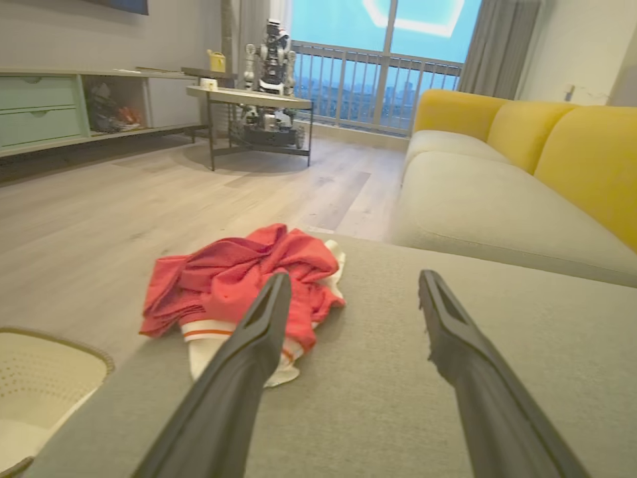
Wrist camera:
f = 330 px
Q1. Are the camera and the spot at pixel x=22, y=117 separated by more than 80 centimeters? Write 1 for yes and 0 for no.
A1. 1

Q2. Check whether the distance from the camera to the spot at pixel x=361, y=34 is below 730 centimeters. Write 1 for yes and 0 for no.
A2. 1

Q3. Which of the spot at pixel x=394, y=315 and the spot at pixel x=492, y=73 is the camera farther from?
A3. The spot at pixel x=492, y=73.

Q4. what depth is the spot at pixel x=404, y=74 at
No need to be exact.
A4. Around 372 centimeters.

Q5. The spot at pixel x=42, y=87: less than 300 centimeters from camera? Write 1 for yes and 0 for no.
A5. 1

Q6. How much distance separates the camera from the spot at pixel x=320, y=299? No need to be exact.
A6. Around 32 centimeters.

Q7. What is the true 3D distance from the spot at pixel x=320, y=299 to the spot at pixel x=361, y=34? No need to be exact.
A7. Around 418 centimeters.

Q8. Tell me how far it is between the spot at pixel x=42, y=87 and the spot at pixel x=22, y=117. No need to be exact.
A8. Around 18 centimeters.

